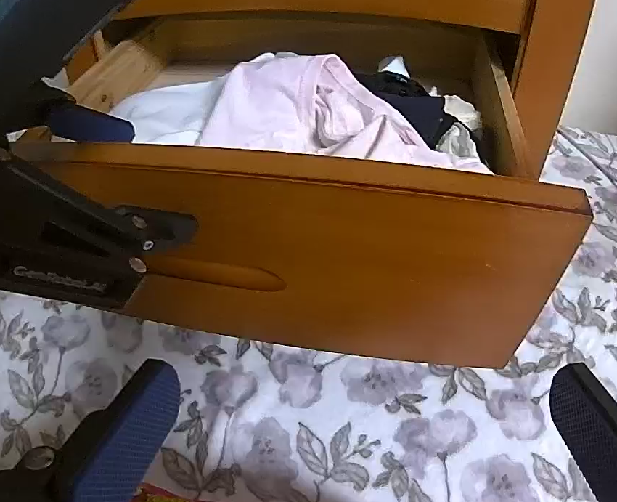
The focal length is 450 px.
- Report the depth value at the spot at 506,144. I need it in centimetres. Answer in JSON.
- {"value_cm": 26.2}
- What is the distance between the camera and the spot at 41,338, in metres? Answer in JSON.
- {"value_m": 0.436}
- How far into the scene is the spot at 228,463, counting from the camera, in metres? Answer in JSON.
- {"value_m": 0.351}
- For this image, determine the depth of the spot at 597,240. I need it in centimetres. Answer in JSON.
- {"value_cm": 48.2}
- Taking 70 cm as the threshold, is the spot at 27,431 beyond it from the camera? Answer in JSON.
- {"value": false}
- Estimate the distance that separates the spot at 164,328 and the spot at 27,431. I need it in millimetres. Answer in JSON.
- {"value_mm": 193}
